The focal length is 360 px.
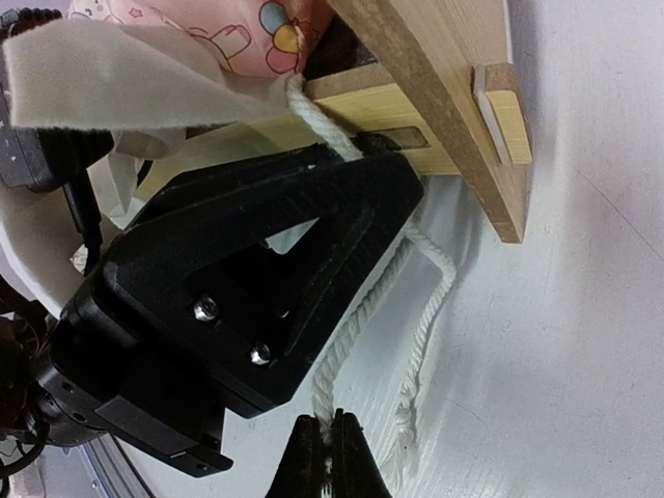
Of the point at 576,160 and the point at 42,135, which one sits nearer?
the point at 42,135

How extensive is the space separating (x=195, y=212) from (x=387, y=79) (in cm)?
5.9

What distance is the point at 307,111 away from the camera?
0.10 metres

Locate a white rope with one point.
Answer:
(358, 311)

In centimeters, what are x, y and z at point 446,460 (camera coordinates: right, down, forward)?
(5.4, 9.3, 13.4)

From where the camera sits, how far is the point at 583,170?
0.430 feet

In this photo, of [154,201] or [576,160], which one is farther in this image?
[576,160]

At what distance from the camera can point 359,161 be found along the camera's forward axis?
9.0cm

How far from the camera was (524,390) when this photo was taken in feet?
0.41

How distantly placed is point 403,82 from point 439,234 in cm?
11.5

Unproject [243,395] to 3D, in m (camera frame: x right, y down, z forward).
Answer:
(-0.024, 0.043, 0.097)

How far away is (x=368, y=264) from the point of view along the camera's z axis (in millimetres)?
99

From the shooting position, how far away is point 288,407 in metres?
0.20

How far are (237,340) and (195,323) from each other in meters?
0.01

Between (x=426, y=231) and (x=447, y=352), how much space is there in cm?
6.1

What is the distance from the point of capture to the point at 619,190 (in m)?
0.12

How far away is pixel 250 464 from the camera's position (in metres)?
0.20

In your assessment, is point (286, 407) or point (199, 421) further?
point (286, 407)
